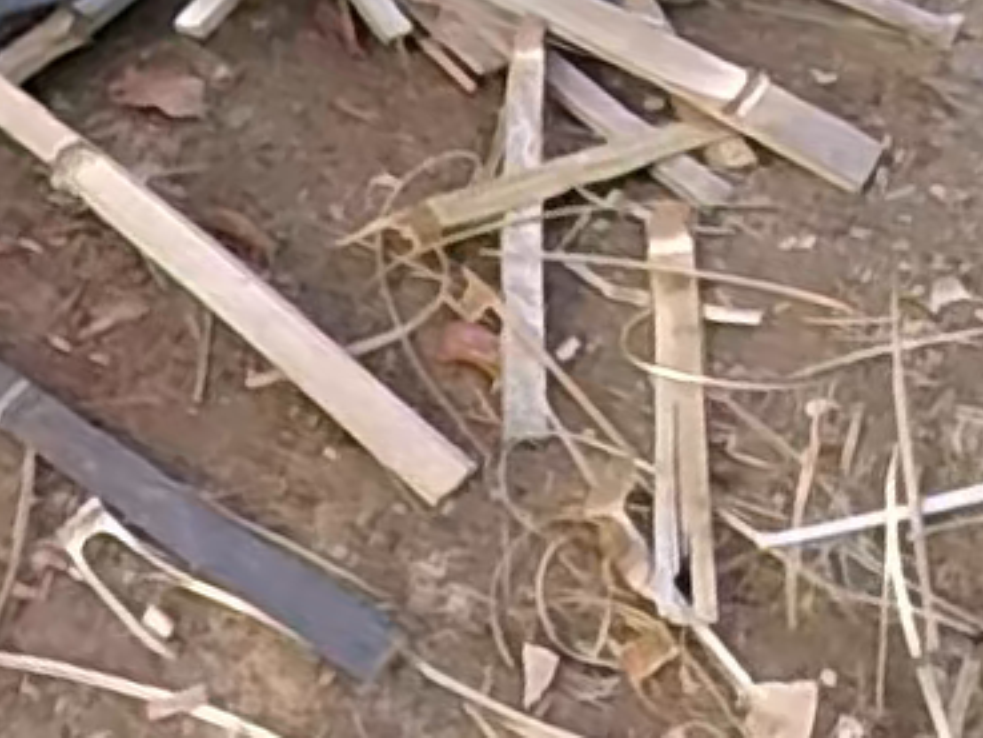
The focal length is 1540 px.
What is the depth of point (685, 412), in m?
0.962
